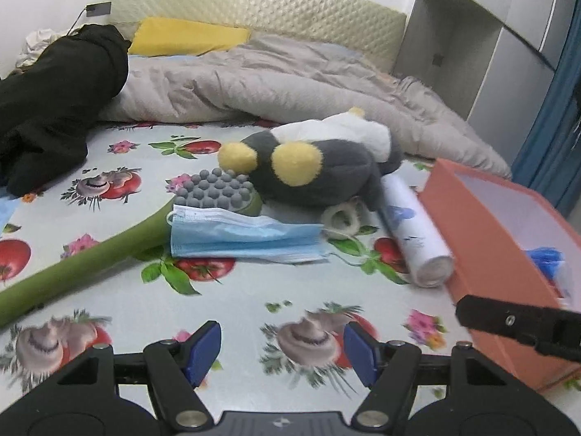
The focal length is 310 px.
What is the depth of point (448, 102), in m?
1.74
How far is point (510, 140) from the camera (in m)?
1.75
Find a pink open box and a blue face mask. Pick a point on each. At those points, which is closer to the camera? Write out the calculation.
Pink open box: pixel (488, 253), depth ~ 30.3 cm
Blue face mask: pixel (242, 241), depth ~ 34.0 cm
Depths: 30.3 < 34.0
Answer: pink open box
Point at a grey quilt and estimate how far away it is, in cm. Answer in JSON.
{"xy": [283, 84], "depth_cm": 59.2}
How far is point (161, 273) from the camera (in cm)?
30.2
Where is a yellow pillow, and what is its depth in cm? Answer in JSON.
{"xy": [185, 35], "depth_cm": 125.2}
